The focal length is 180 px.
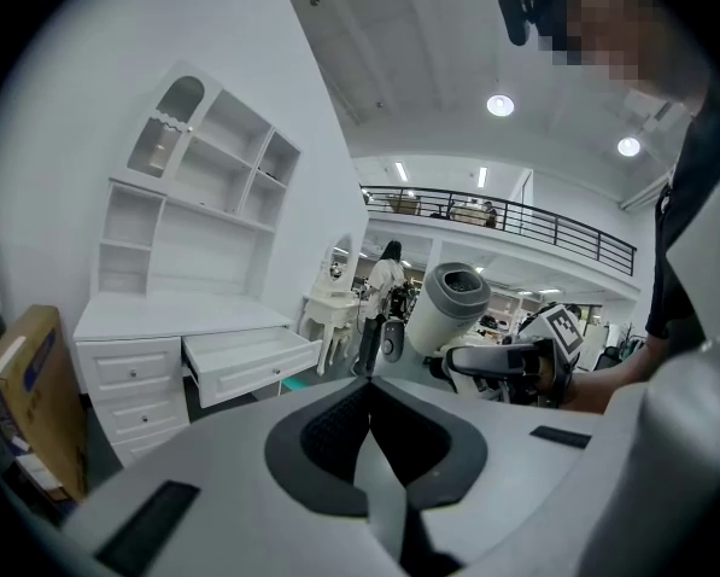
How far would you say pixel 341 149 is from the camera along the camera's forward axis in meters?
1.789

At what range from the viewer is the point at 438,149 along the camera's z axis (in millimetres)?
3975

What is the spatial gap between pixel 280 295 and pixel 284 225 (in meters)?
0.644

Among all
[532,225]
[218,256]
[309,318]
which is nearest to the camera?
[218,256]

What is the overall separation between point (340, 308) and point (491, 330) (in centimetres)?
330.1

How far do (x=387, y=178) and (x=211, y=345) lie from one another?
6.753 m

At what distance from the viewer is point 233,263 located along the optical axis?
118.4 centimetres

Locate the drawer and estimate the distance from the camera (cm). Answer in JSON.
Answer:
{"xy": [247, 361], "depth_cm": 55.9}

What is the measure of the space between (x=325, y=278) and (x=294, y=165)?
1.271 meters

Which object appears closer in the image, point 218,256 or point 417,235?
point 218,256

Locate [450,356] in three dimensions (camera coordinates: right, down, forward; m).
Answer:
(0.090, 0.069, 0.166)

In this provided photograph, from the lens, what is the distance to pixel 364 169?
5.801 m

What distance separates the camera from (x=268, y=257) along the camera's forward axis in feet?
3.946

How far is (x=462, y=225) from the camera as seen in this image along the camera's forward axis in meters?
3.749

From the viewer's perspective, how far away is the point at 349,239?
2.411 m

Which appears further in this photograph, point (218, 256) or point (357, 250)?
point (357, 250)

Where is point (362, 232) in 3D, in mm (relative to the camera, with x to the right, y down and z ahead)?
(34, -858, 2713)

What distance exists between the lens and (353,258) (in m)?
2.670
